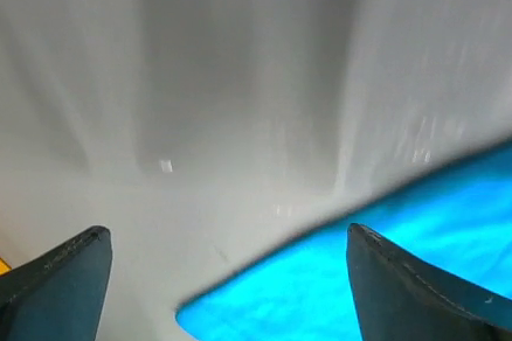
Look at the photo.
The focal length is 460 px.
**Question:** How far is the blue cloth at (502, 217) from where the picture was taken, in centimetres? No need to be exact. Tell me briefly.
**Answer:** About 15 cm.

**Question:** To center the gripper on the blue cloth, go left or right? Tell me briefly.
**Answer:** The answer is right.

